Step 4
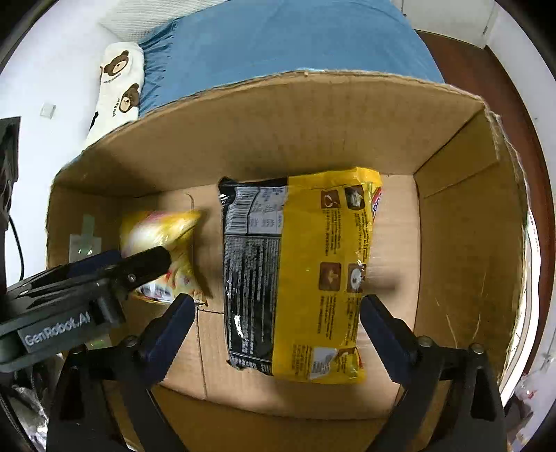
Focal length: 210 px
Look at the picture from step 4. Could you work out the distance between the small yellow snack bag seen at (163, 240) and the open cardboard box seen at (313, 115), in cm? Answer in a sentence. The distance is about 13.1 centimetres.
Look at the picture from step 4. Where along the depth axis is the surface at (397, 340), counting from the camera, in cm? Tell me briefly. 6.6 centimetres from the camera.
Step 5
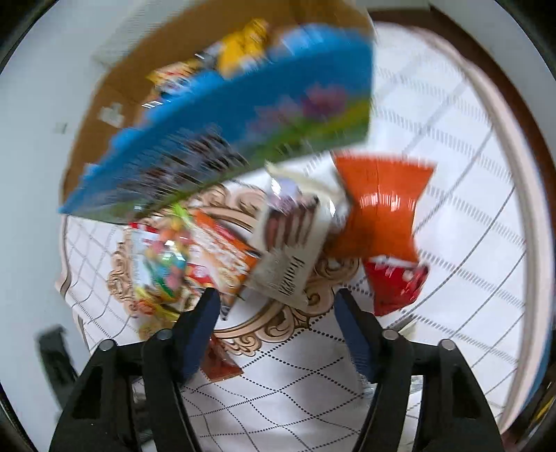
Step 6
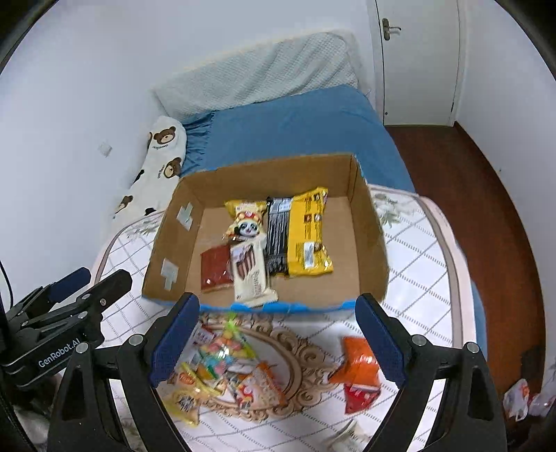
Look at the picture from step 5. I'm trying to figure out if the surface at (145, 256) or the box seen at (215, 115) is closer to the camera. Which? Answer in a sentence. Pretty sure it's the box seen at (215, 115).
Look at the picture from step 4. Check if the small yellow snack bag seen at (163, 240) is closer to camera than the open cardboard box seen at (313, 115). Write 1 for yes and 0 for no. 0
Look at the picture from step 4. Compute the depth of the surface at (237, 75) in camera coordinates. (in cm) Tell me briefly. Estimated at 24.7 centimetres.
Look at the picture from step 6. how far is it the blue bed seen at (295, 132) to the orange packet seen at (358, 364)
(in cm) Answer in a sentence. That's roughly 111.4 centimetres.
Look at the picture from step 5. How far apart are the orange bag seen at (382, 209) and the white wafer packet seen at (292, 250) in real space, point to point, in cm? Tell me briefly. Approximately 9.0 centimetres.
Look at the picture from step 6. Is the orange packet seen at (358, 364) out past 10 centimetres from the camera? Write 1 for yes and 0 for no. 1
